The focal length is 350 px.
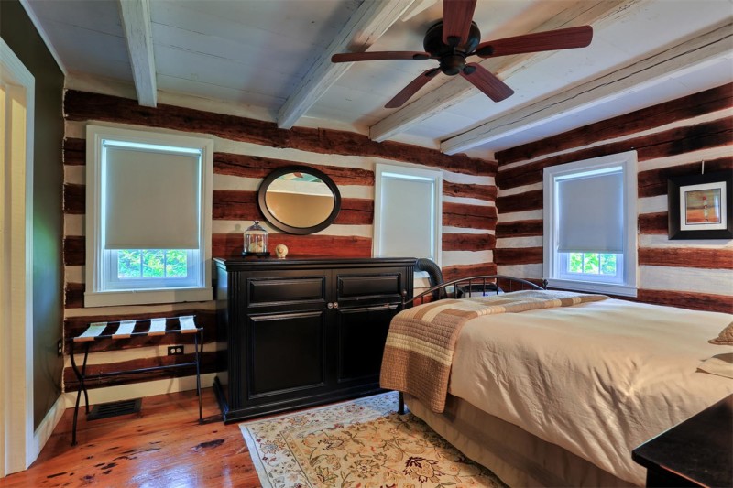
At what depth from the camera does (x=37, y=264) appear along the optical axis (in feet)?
6.80

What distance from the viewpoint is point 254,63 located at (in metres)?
2.46

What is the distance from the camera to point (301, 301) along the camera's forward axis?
2631 millimetres

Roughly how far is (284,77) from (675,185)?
336 centimetres

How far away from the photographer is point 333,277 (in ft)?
9.00

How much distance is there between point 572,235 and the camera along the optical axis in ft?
12.3

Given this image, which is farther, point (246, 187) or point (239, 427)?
point (246, 187)

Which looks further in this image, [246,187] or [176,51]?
[246,187]

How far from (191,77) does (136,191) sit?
99 cm

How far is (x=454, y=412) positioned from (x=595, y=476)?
77 centimetres

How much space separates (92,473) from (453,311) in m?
2.19

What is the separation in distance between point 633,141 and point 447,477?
3.32 metres

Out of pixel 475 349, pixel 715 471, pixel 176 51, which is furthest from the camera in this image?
pixel 176 51

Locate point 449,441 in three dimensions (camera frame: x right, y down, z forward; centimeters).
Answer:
(50, 119, 210)

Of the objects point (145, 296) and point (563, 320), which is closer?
point (563, 320)

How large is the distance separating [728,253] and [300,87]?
11.7ft

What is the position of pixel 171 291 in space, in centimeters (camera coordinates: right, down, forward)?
(-161, 39, 287)

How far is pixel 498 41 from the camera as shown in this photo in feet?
5.48

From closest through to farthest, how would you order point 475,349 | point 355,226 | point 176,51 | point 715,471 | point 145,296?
point 715,471
point 475,349
point 176,51
point 145,296
point 355,226

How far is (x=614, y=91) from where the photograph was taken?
2.54 metres

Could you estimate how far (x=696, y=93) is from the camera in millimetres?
2826

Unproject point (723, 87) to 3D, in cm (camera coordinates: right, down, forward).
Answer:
(276, -121, 269)

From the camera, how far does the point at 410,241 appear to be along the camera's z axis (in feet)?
13.0
